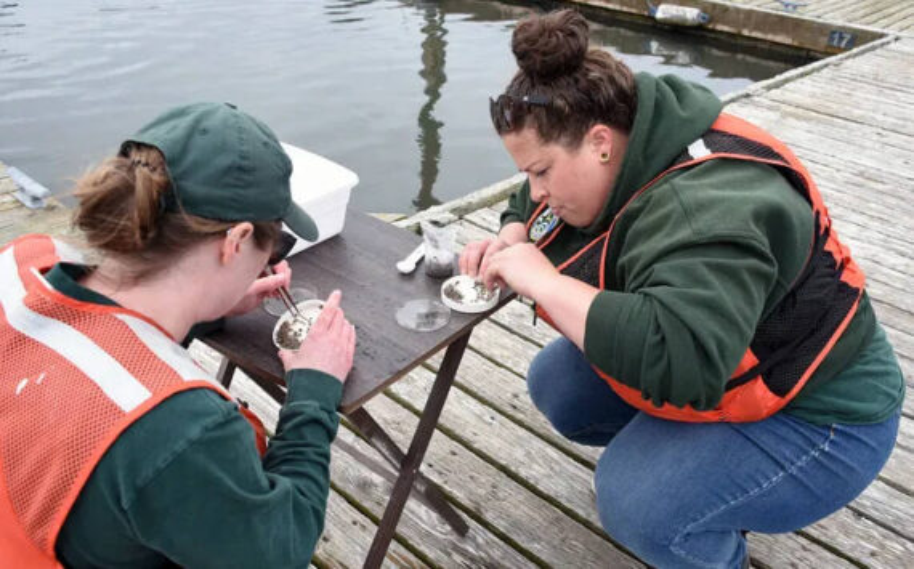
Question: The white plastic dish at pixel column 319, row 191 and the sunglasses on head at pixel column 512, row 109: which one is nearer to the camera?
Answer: Going with the sunglasses on head.

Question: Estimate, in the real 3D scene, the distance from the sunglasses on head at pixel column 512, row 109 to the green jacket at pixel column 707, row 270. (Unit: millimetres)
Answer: About 388 mm.

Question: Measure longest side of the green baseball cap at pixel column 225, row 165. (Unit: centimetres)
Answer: Around 24.3 cm, longest side.

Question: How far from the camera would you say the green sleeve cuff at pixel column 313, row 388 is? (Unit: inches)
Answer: 51.7 in from the camera.

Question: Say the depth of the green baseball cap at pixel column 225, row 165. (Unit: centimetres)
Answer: It's 119.1 cm away.

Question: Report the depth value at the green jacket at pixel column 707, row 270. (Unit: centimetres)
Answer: Somewhere near 121.8 cm.

